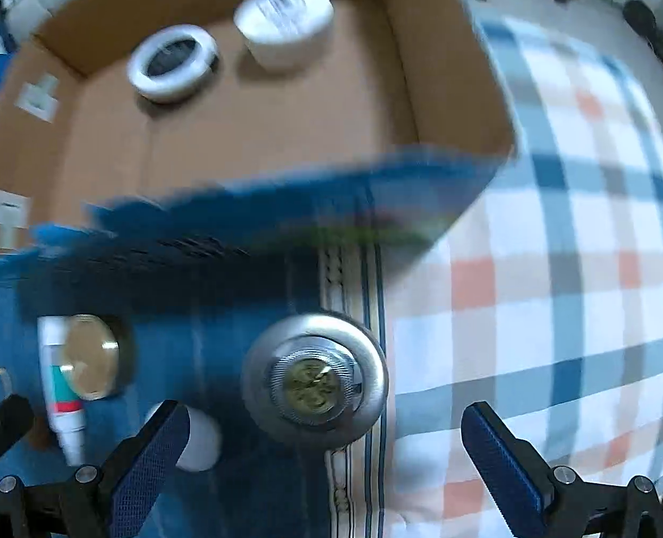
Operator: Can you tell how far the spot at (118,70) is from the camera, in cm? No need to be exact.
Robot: 25 cm
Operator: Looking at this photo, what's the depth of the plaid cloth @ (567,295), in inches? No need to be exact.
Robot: 8 in
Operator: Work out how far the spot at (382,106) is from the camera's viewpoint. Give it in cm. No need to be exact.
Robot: 22 cm
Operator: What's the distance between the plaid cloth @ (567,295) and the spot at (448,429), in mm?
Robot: 128 mm
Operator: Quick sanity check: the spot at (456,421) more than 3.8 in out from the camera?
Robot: yes
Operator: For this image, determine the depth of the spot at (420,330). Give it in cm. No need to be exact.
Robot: 20 cm
